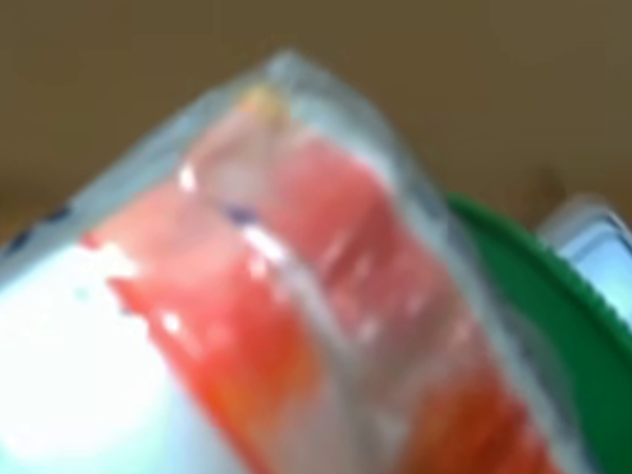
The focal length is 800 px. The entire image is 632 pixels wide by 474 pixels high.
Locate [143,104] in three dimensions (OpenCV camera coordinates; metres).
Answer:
(-0.124, -0.095, 0.571)

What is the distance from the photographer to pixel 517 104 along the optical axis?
0.635 metres

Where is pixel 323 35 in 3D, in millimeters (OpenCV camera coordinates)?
(5, -138, 549)

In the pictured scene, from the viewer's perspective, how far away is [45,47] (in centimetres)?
51.8

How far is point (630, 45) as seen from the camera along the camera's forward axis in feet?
1.978

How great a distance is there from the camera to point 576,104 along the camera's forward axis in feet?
2.119

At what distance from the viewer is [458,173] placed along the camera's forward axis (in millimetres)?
691

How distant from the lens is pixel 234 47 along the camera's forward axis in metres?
0.544

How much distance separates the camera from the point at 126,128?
23.17 inches

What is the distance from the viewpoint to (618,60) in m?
0.613

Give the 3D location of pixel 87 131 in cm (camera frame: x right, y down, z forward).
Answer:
(-16.9, -7.8, 58.4)

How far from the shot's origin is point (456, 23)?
0.558 metres
